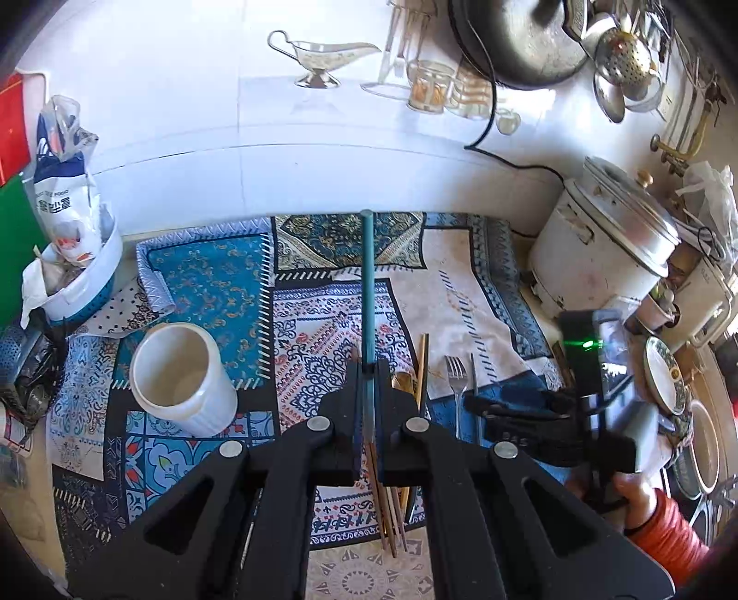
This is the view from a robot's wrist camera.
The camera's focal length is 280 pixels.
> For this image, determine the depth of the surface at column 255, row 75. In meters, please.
From the lens, the surface at column 255, row 75 is about 0.242 meters away.
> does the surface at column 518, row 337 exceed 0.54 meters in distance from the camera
no
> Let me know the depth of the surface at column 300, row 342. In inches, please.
The distance between the lens and the surface at column 300, row 342 is 13.3 inches.
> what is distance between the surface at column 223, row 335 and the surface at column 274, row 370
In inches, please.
The distance separating the surface at column 223, row 335 and the surface at column 274, row 370 is roughly 3.4 inches.
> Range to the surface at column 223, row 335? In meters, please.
From the viewpoint of this photo, the surface at column 223, row 335 is 0.321 meters away.
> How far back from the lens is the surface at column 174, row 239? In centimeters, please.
Along the camera's viewing axis, the surface at column 174, row 239 is 35.0 centimeters out.
